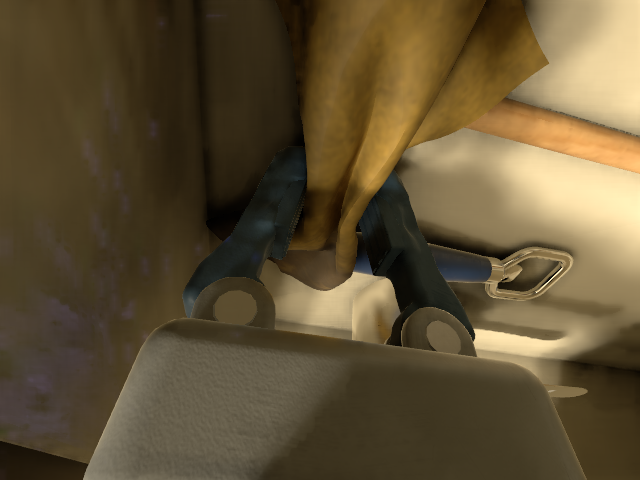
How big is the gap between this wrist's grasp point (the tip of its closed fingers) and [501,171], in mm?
76

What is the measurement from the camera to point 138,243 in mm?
84

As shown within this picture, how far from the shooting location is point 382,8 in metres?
0.064

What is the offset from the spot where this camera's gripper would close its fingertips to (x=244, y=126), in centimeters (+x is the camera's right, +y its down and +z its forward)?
(-3.7, -2.2, 0.0)

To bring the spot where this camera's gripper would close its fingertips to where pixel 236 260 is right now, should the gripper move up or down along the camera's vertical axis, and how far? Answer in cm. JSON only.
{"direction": "down", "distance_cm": 3.0}

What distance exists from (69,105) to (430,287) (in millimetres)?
89

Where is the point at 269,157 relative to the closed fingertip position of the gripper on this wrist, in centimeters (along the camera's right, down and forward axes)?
(-2.8, -1.2, 1.1)

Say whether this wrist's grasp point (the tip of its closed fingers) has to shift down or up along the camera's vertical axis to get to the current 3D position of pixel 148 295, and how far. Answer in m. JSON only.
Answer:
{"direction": "down", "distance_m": 0.043}

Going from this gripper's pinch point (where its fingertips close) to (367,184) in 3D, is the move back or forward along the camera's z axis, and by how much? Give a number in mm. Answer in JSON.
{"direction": "back", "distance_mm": 24}

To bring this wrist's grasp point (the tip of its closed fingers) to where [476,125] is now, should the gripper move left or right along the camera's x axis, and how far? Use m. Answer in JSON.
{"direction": "right", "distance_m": 0.049}

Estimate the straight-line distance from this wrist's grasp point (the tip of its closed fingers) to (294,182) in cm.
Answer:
2.5

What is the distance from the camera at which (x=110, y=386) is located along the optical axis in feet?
0.273

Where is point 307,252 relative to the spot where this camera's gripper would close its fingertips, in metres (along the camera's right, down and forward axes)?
(-0.013, 0.031, 0.040)

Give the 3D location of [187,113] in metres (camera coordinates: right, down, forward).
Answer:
(-0.046, -0.044, 0.103)

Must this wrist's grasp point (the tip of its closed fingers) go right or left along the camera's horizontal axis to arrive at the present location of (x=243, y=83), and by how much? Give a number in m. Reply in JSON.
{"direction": "left", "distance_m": 0.034}

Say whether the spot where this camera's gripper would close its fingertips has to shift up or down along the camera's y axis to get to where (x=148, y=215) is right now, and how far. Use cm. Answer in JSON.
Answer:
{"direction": "down", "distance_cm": 1.7}

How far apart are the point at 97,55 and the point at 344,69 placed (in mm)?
50

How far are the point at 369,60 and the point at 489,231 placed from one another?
0.126 m

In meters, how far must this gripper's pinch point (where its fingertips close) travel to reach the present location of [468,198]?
0.070

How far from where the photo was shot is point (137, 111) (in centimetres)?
7.1
